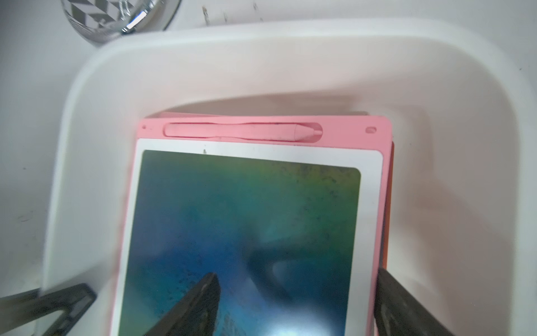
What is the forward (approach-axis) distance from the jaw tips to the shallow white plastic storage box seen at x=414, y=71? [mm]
38 millimeters.
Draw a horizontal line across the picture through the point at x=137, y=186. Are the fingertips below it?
Yes.
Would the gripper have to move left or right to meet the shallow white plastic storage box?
Right.
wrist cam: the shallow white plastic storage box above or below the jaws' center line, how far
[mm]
Up by 87 millimeters.
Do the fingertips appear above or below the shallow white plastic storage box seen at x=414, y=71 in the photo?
Below.
